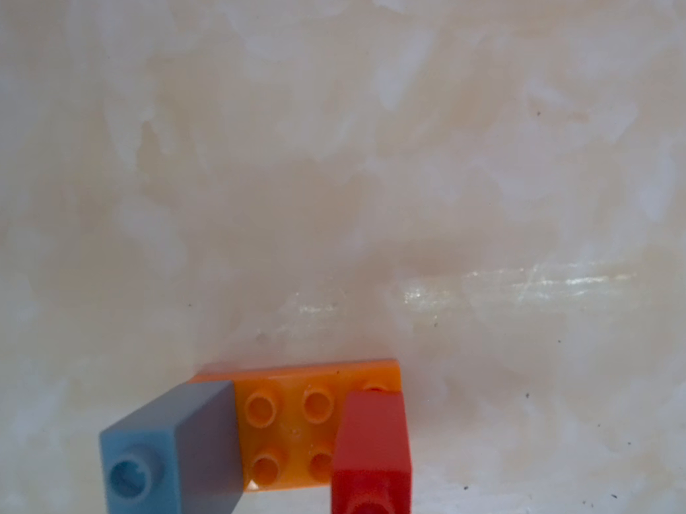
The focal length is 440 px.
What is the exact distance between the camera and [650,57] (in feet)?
0.425

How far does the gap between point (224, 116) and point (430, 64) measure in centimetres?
6.3

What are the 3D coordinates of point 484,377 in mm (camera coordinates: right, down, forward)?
(43, 35, 130)

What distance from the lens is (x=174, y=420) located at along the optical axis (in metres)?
0.094

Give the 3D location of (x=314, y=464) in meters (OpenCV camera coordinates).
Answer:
(-0.008, 0.054, 0.120)

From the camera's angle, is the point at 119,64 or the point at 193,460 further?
the point at 119,64

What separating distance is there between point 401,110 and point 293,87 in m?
0.033

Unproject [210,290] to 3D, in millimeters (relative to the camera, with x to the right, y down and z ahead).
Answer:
(-40, 10, 138)

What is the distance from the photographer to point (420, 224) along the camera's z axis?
133 millimetres

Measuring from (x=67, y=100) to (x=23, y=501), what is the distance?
118 millimetres

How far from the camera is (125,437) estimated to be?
0.291 ft

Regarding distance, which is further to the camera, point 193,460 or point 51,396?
point 51,396

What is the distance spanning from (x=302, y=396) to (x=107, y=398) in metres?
0.065

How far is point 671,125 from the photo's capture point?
128 mm

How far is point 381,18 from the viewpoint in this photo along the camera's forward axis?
0.446 ft

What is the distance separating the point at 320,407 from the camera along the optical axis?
0.121 m

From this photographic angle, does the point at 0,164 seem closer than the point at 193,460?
No

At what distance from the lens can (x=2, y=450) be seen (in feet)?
0.464

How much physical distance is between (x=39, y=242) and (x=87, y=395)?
1.83 inches

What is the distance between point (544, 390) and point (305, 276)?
0.262 ft

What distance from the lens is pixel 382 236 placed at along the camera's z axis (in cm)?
13.4
